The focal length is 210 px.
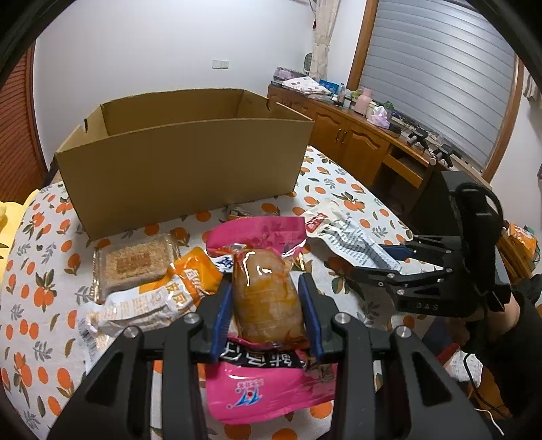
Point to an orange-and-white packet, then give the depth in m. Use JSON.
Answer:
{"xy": [159, 298], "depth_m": 0.142}

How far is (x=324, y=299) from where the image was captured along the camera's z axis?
0.09 metres

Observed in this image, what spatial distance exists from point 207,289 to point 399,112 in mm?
1908

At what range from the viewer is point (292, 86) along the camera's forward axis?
5.308 feet

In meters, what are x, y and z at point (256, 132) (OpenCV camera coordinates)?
(-0.014, -0.103, 0.216)

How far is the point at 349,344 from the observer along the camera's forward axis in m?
0.06

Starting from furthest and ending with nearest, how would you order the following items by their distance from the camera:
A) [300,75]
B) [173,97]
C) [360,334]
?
[300,75], [173,97], [360,334]

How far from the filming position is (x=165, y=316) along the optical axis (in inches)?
5.34

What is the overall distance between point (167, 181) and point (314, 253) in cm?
19.0

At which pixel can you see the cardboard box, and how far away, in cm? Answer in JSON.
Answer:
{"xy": [183, 169], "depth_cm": 20.4}

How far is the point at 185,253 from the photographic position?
214 mm

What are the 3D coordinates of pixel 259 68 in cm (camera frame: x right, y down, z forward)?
(-9.9, -169.1, 178.6)

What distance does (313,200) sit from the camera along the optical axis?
0.33 m

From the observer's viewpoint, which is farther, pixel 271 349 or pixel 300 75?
pixel 300 75

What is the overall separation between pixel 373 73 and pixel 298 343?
214.9 cm

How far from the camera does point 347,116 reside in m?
1.31

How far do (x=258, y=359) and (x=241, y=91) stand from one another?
1.509 feet

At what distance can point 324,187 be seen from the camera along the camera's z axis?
0.37 meters

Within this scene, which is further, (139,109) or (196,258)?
(139,109)
